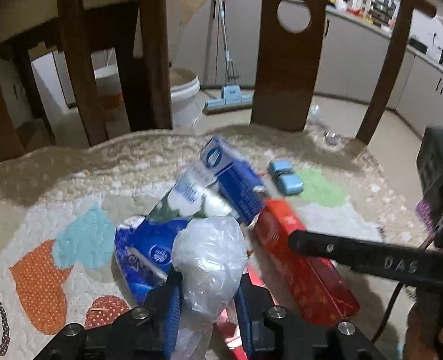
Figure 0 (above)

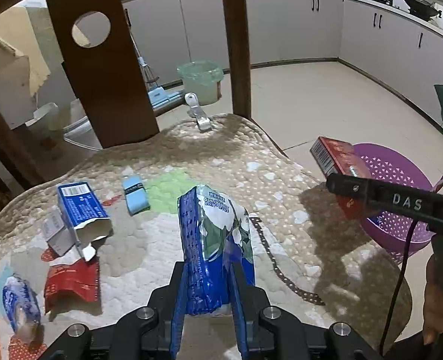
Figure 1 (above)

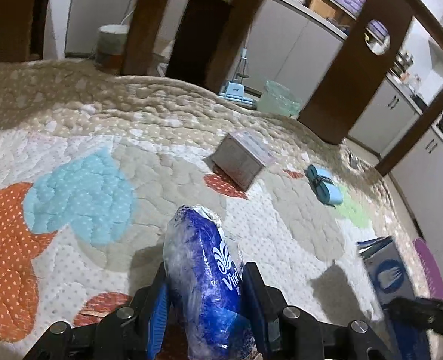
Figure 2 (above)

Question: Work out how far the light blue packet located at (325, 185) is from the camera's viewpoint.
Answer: 10.4 in

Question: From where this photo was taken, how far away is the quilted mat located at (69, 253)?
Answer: 4.5 in

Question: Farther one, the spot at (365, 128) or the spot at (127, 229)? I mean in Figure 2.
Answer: the spot at (365, 128)

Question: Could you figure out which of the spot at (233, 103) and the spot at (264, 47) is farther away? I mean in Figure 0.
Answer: the spot at (233, 103)

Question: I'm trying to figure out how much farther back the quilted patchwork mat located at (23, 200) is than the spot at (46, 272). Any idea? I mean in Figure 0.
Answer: 3.0 in

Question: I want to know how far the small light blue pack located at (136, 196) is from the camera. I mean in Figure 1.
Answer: 10.9 in

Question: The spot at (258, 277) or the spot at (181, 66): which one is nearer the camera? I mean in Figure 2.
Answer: the spot at (258, 277)

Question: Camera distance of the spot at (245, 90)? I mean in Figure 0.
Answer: 62.4 in

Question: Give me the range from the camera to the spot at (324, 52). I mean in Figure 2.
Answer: 52.3 in

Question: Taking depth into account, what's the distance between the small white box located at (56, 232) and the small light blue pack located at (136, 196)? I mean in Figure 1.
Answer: 4.6 in

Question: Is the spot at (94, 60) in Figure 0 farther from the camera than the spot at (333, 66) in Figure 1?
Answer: nope

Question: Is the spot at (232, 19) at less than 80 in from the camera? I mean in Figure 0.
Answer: yep

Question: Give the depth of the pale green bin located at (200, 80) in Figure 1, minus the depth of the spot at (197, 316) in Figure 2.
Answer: 43.8 in

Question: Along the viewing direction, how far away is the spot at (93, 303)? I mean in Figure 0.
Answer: 6.7 in

